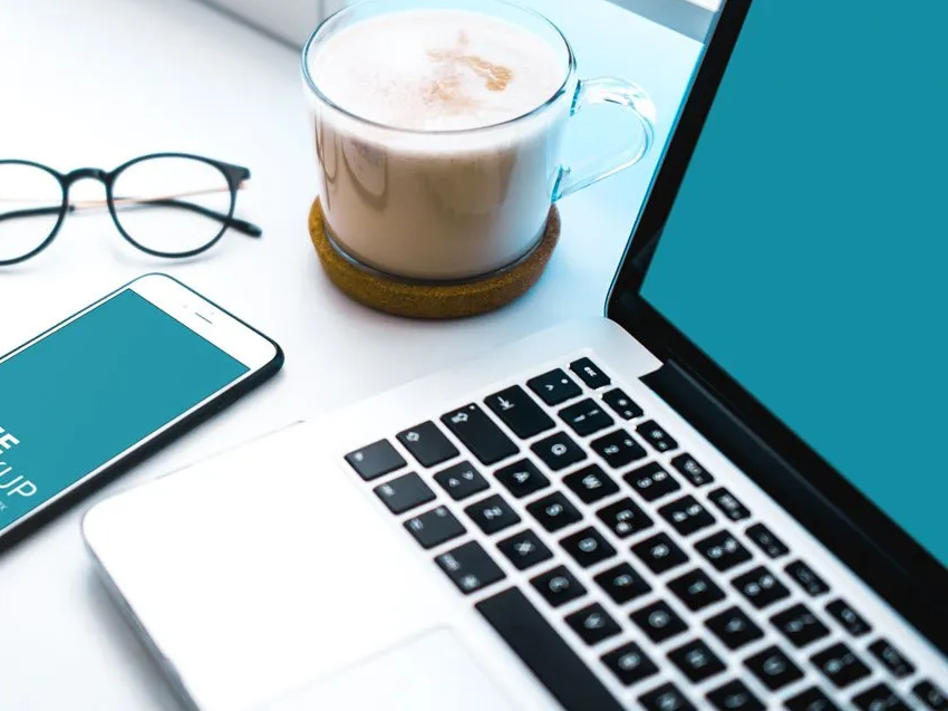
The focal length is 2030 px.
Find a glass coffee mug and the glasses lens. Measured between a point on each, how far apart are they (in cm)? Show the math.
Glass coffee mug: pixel (448, 132), depth ≈ 69.4 cm
Glasses lens: pixel (3, 211), depth ≈ 80.6 cm
Gap across the image ≈ 16.9 cm
Depth gap = 80.6 - 69.4 = 11.2 cm
Straight-line distance = √(gap across the image² + depth gap²) = √(16.9² + 11.2²) = 20.3 cm
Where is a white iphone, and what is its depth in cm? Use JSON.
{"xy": [54, 418], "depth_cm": 70.5}
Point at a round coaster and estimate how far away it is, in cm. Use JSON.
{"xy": [431, 292], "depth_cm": 73.6}
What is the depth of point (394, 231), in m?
0.726
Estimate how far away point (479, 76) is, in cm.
72.6
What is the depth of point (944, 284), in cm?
61.8
